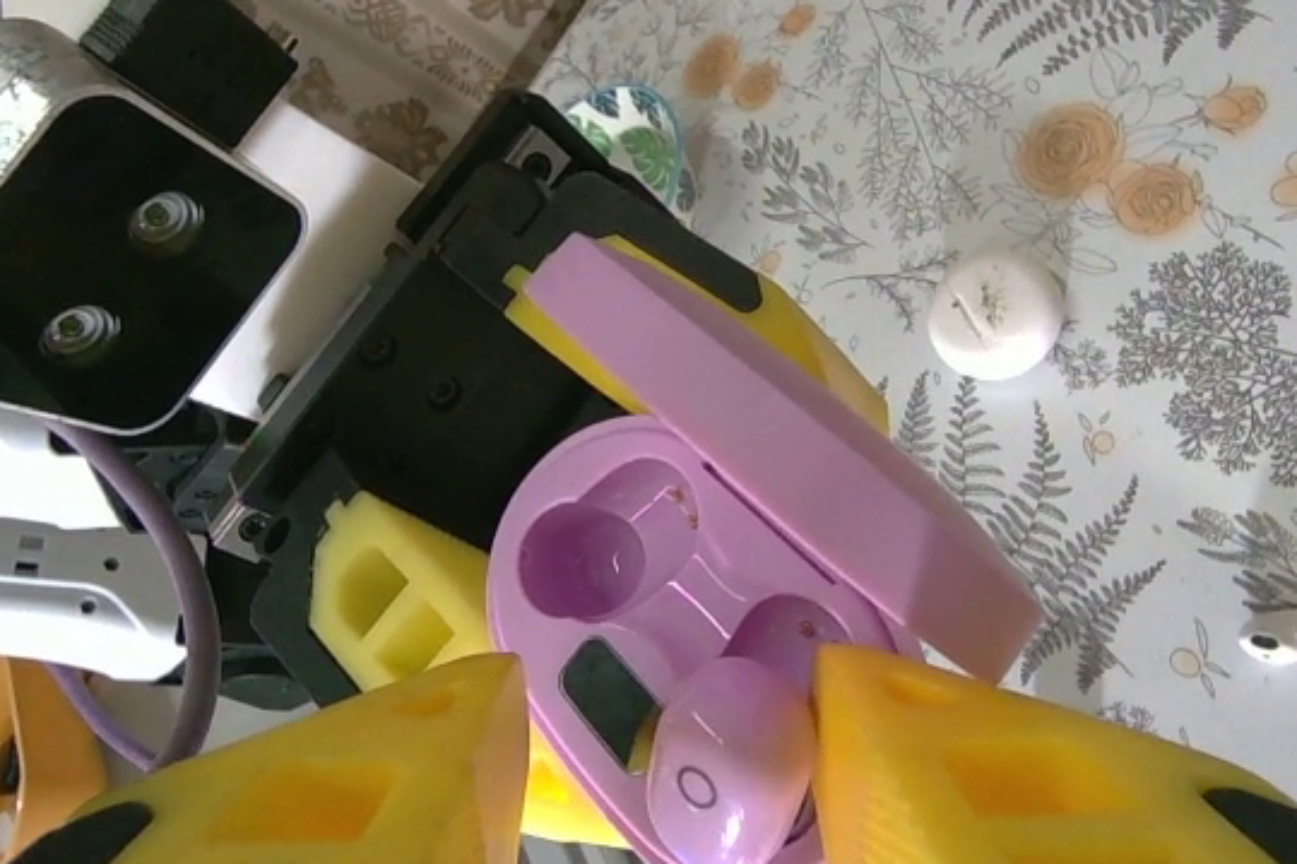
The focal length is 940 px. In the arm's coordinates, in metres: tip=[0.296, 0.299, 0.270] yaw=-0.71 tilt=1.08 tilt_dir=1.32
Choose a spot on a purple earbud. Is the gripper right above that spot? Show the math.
Purple earbud: at (732, 759)
Where the gripper would land: (695, 697)
Gap right in the picture ≈ 0.004 m
Gap up in the picture ≈ -0.006 m
Picture right, in the arm's axes = (cos(yaw), sin(yaw)) = (cos(-0.71), sin(-0.71)) = (0.758, -0.652)
Picture up, in the arm's axes = (-sin(yaw), cos(yaw)) = (0.652, 0.758)
Move = gap right * picture right + gap up * picture up = 0.004 * (0.758, -0.652) + (-0.006) * (0.652, 0.758) = (-0.001, -0.007) m
Goal = tip + move = (0.296, 0.299) + (-0.001, -0.007) = (0.295, 0.292) m
Length of the move = sqrt((-0.001)^2 + (-0.007)^2) = 0.007 m
Lined up (within 0.02 m)? 0.007 < 0.02, so yes
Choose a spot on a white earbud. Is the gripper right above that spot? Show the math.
White earbud: at (1271, 636)
Where the gripper would land: (695, 697)
Gap right in the picture ≈ 0.021 m
Gap up in the picture ≈ 0.031 m
Picture right, in the arm's axes = (cos(yaw), sin(yaw)) = (cos(-0.71), sin(-0.71)) = (0.758, -0.652)
Picture up, in the arm's axes = (-sin(yaw), cos(yaw)) = (0.652, 0.758)
Move = gap right * picture right + gap up * picture up = 0.021 * (0.758, -0.652) + 0.031 * (0.652, 0.758) = (0.036, 0.010) m
Goal = tip + move = (0.296, 0.299) + (0.036, 0.010) = (0.332, 0.309) m
Length of the move = sqrt(0.036^2 + 0.010^2) = 0.037 m
Lined up (within 0.02 m)? 0.037 >= 0.02, so no
